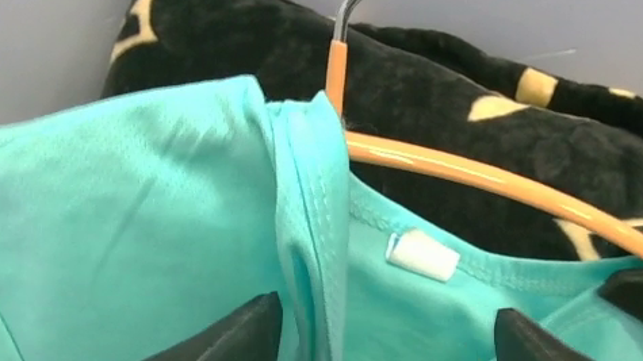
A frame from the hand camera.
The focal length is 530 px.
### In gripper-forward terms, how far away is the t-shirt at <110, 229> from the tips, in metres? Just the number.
0.010

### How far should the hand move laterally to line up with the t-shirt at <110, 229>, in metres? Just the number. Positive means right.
-0.073

